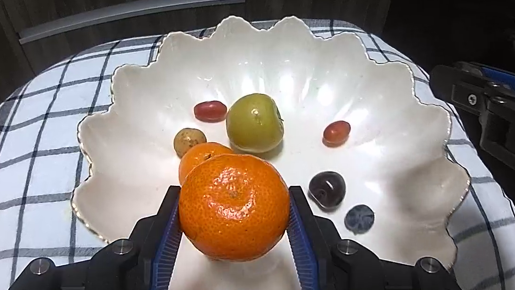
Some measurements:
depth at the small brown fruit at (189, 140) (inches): 9.0
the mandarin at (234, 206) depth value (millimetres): 95
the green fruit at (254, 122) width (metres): 0.044
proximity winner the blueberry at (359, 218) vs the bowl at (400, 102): blueberry
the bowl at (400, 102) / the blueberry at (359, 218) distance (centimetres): 11.4
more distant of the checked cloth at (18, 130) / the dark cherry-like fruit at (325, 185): checked cloth
